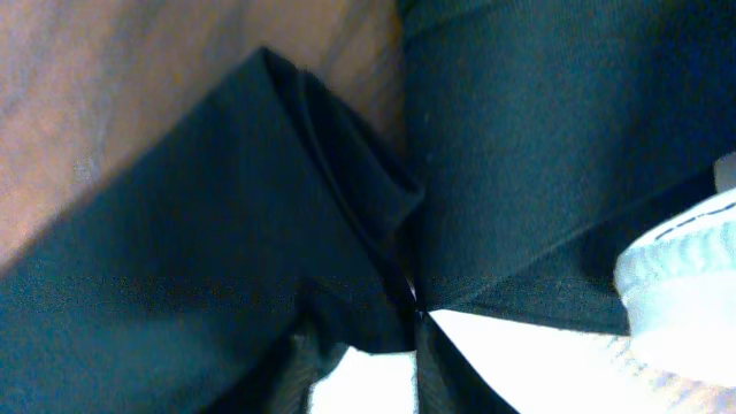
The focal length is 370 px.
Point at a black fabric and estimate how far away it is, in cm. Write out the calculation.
Pixel: (570, 108)
Opposite edges: (412, 166), (710, 166)
Apparent size = 710 - 412 = 298 px
Physical size ≈ 7.1 cm
Distance = focal length × physical size / apparent size = 370 × 7.1 / 298 = 8.8 cm
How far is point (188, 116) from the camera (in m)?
0.092
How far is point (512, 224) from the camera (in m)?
0.087
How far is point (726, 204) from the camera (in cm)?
8.0
